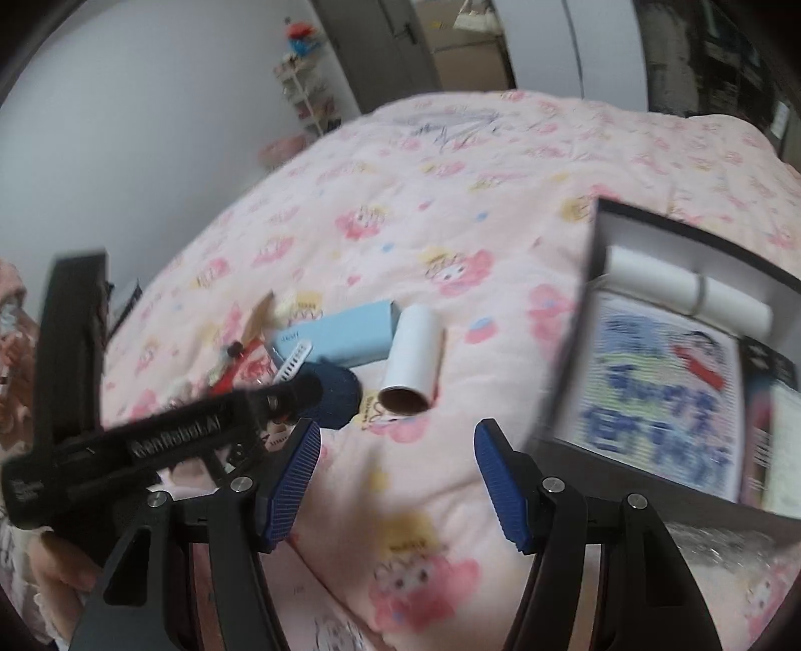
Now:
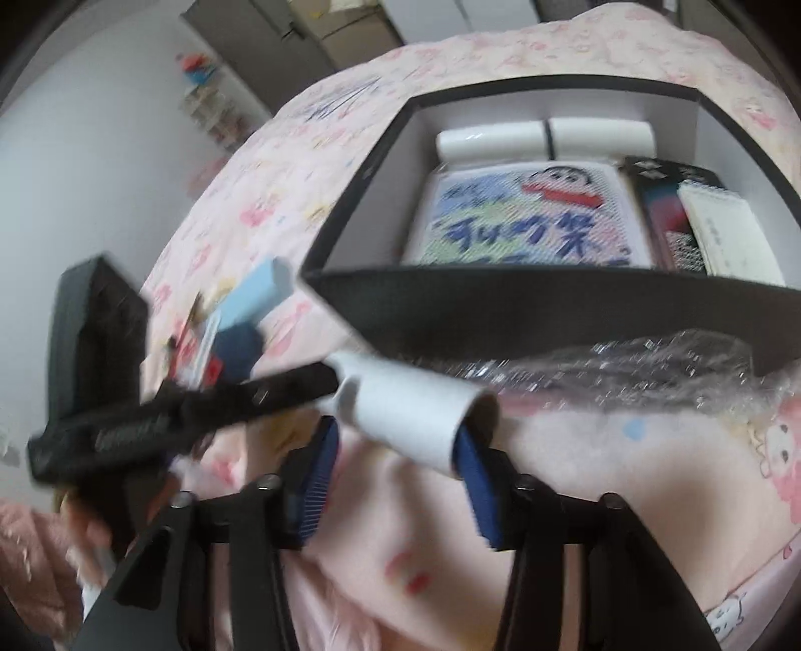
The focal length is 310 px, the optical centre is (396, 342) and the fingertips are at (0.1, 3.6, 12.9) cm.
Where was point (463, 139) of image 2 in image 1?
[632, 265]
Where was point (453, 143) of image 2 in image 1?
[624, 266]
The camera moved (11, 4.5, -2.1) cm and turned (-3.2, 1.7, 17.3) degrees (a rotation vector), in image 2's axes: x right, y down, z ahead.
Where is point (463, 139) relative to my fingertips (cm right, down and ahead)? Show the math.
Same point in image 1: (632, 265)
Lens distortion: too large to triangulate
Depth by eye ≈ 22.9 cm
Right of the camera ≈ 5.9 cm
Down from the camera ≈ -18.1 cm
Offset = (right, down, depth) - fingertips = (5.9, -18.1, 22.9) - (0.1, 3.6, 12.9) = (5.8, -21.7, 10.0) cm
Is that point where the fingertips would close? no
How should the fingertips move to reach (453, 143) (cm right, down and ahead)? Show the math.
Same point in image 1: (624, 266)
Lens distortion: too large to triangulate
Depth by eye ≈ 23.3 cm
Right of the camera ≈ 5.1 cm
Down from the camera ≈ -17.8 cm
Offset = (right, down, depth) - fingertips = (5.1, -17.8, 23.3) - (0.1, 3.6, 12.9) = (5.0, -21.4, 10.4) cm
Is that point where the fingertips would close? no
